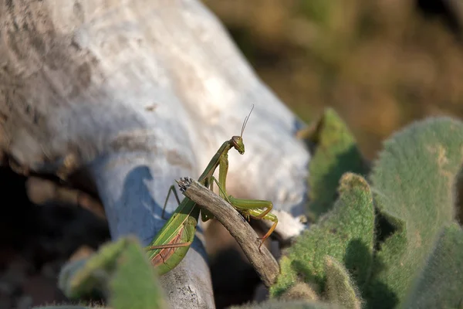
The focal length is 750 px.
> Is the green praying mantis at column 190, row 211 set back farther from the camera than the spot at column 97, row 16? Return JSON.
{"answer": false}
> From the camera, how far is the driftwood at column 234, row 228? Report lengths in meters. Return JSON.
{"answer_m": 0.255}
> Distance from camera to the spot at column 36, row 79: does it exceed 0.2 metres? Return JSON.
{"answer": true}
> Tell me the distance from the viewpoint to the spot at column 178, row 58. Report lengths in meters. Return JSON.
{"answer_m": 0.354}
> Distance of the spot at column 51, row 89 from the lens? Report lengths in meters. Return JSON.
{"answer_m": 0.327}
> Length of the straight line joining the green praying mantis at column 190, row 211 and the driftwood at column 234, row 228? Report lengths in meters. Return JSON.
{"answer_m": 0.023}
